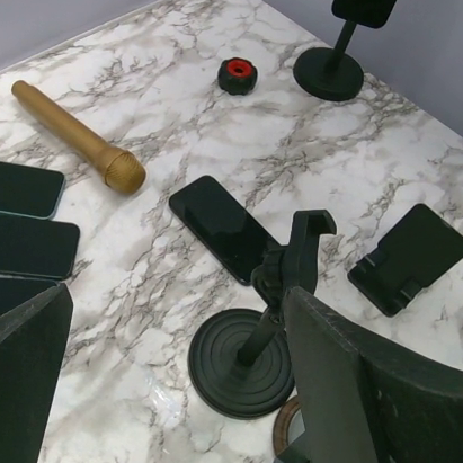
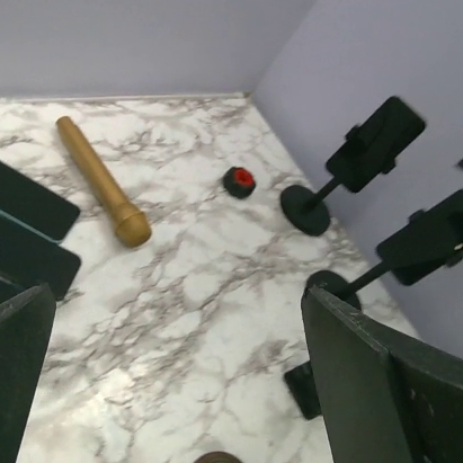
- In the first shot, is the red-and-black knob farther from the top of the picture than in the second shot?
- No
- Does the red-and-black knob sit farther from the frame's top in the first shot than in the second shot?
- No
